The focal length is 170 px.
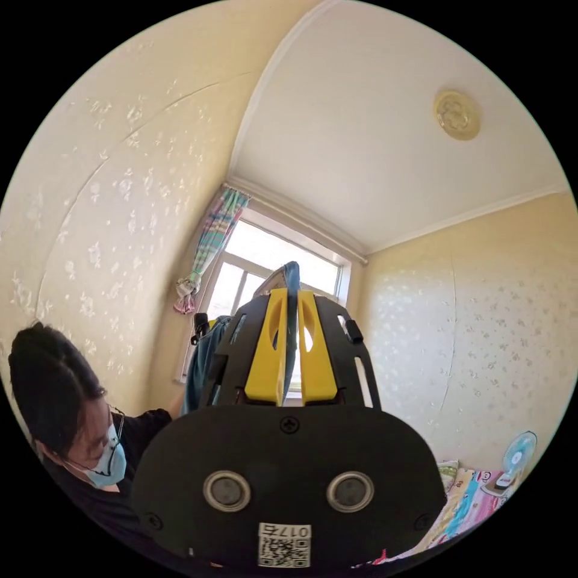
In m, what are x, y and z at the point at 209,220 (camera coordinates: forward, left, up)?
(1.451, 0.766, 0.732)

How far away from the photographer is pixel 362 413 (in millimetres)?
45

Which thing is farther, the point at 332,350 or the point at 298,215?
the point at 298,215

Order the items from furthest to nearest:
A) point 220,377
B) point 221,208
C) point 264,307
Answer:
point 221,208
point 264,307
point 220,377

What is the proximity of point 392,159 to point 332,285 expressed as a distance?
1.894 metres

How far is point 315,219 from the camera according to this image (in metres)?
2.036

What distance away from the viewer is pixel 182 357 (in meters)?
1.259

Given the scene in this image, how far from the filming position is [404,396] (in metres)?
1.418

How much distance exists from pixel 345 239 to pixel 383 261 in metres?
0.658

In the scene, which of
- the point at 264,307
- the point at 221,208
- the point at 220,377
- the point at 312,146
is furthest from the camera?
the point at 221,208

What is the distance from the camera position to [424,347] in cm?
140.9

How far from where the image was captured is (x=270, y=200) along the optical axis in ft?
5.833

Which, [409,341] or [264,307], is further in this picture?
[409,341]

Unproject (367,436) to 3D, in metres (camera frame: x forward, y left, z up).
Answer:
(0.038, -0.026, -0.046)

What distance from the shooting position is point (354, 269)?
2.516 meters

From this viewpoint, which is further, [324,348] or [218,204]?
[218,204]

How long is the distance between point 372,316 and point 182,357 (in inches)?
93.54

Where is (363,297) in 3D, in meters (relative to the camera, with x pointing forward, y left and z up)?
(2.453, -1.192, -0.040)

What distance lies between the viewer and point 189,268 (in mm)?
1392

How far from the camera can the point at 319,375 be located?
0.064 meters

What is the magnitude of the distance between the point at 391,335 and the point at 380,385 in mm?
649

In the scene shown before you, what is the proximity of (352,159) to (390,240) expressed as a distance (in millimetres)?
1374

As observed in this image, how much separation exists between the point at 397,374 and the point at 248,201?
2.635m
